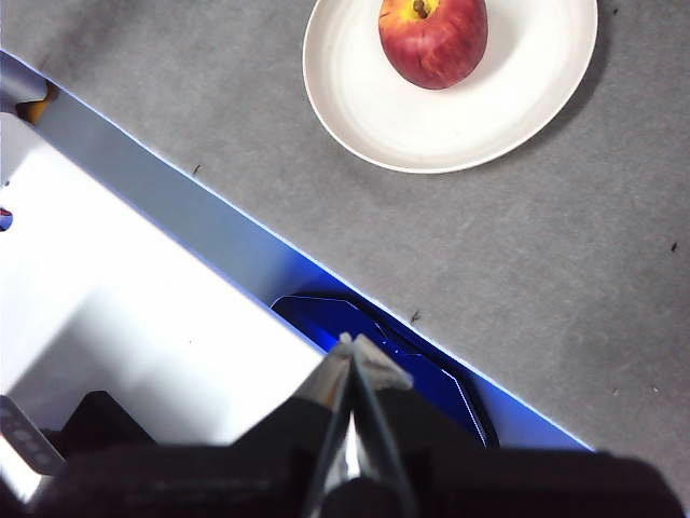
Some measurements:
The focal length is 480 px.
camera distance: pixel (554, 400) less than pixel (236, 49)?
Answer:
yes
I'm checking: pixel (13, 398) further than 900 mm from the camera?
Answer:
no
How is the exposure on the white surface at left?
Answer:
Very bright, partly overexposed.
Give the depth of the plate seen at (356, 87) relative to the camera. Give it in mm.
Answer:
Estimated at 373 mm.
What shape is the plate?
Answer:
The plate is round.
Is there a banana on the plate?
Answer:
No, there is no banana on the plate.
